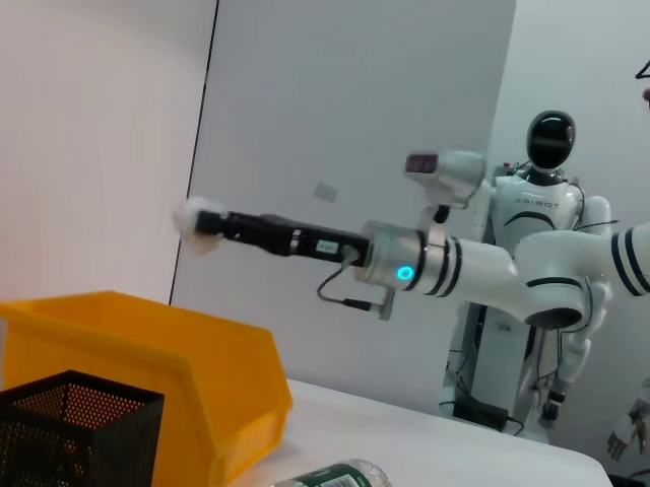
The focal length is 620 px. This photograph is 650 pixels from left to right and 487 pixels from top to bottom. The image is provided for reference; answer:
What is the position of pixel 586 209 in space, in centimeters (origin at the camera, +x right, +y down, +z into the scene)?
(96.8, -13.3, 225.4)

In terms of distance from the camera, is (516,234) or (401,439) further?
(516,234)

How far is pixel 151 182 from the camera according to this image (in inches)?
31.50

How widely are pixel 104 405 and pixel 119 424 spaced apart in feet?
0.213

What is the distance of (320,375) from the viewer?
0.853m

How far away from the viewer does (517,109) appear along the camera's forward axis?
2.619 metres

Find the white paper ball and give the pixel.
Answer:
(190, 217)

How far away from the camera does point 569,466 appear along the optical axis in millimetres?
698

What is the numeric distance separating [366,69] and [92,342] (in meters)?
0.528

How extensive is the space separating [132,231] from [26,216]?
17.7 centimetres

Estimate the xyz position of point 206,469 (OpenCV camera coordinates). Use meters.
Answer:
(-0.078, 0.157, 0.436)

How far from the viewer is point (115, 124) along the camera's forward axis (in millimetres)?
709

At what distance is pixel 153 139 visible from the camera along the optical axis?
788 mm

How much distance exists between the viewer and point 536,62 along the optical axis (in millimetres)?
2591

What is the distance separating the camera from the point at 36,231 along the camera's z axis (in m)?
0.625

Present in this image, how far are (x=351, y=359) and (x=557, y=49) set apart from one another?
2.188 m

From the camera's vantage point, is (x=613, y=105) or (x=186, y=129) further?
(x=613, y=105)

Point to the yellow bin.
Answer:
(132, 335)

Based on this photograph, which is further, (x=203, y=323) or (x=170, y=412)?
(x=203, y=323)
